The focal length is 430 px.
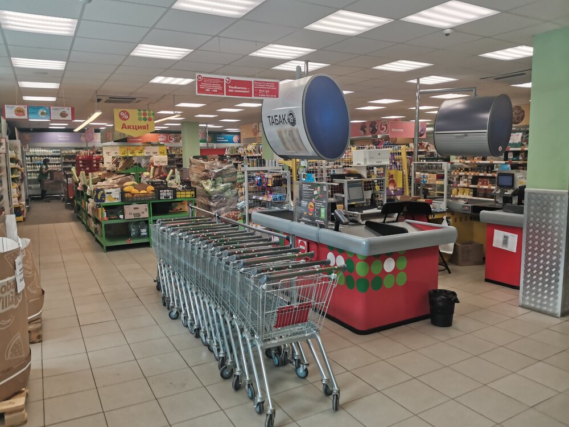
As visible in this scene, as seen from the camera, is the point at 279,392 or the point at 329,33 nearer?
the point at 279,392

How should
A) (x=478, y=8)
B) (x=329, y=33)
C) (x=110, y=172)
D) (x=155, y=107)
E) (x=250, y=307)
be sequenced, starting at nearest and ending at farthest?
(x=250, y=307) < (x=478, y=8) < (x=329, y=33) < (x=110, y=172) < (x=155, y=107)

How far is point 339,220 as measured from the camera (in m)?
4.56

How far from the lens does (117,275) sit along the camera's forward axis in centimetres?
657

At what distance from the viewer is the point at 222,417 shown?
292 centimetres

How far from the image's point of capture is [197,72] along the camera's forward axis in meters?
7.96

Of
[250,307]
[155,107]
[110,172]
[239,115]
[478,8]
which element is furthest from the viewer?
[239,115]

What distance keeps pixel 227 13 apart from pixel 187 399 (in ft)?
13.0

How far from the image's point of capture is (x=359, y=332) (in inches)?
168

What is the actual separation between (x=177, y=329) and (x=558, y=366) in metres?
3.53

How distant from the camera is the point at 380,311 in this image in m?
4.34

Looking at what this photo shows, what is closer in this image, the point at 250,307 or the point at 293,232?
the point at 250,307

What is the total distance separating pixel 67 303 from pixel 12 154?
888 centimetres

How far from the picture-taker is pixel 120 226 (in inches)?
375

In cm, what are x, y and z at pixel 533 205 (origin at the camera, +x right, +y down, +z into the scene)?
(288, -9, 498)

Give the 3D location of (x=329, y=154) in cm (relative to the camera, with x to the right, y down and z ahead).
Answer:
(37, -48, 351)

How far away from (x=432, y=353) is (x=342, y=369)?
89 cm

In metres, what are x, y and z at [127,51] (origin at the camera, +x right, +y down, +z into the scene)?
(-2.33, -2.41, 6.37)

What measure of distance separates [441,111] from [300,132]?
2810mm

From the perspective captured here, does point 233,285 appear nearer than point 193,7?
Yes

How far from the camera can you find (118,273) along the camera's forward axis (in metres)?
6.69

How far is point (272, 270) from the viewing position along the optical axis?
3.08m

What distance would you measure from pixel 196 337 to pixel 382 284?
1.92 meters
